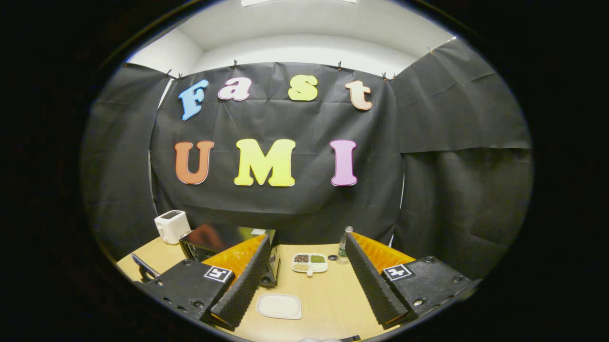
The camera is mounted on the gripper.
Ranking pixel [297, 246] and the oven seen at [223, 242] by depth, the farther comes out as pixel [297, 246].
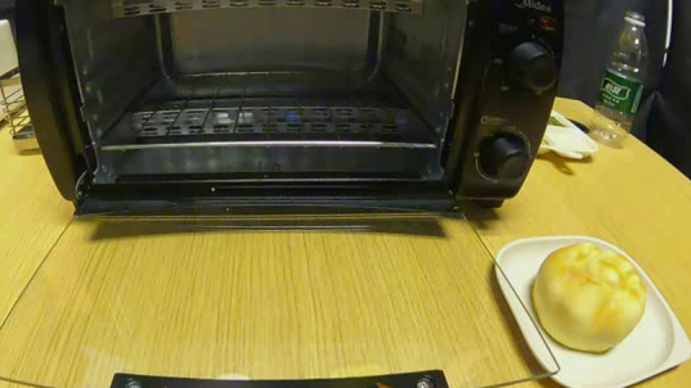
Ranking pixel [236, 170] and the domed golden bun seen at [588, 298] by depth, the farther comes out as pixel [236, 170].
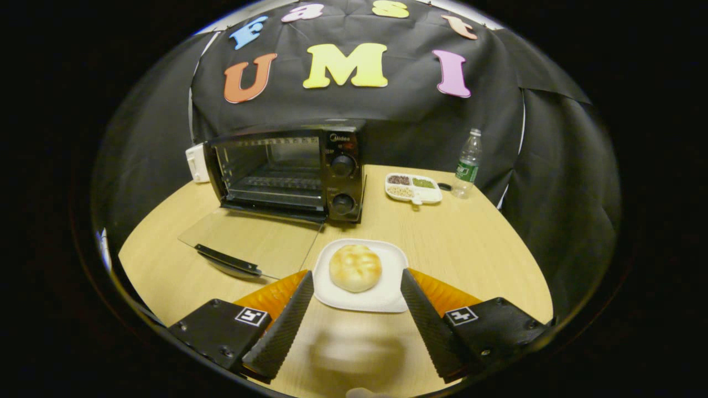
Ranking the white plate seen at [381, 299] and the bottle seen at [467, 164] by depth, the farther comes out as the bottle.
